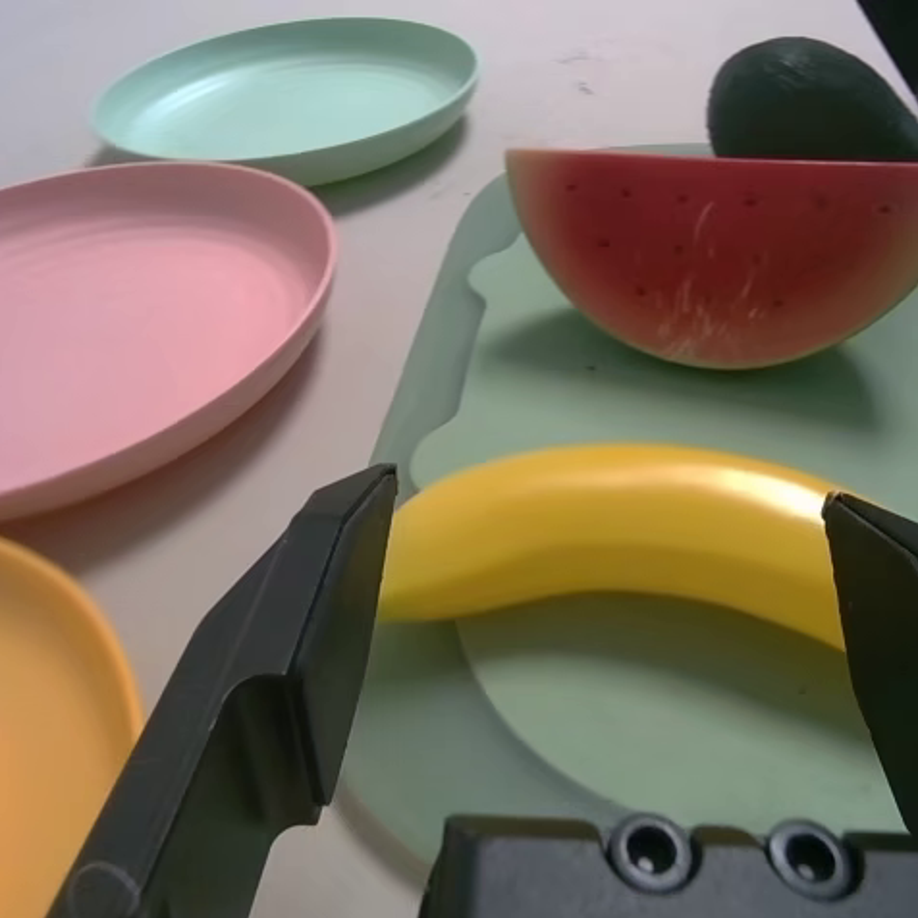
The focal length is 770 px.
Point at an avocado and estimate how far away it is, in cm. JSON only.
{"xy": [789, 97], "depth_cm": 26.8}
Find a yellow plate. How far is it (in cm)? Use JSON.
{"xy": [35, 704], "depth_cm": 18.4}
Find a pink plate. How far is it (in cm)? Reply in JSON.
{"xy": [120, 307], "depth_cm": 30.8}
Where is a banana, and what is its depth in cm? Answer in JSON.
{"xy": [677, 521], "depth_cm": 17.9}
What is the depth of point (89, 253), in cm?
33.5
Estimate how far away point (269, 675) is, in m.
0.078
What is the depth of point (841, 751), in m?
0.167
